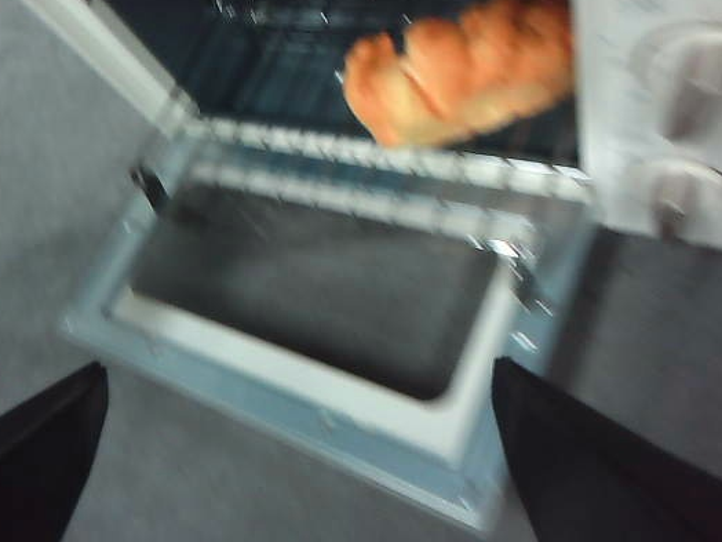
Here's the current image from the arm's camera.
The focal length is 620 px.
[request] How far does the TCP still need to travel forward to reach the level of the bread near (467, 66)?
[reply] About 6.8 in along the axis.
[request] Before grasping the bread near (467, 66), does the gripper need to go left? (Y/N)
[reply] N.
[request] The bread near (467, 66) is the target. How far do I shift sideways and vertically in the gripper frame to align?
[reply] It's 2.9 in right and 1.6 in up.
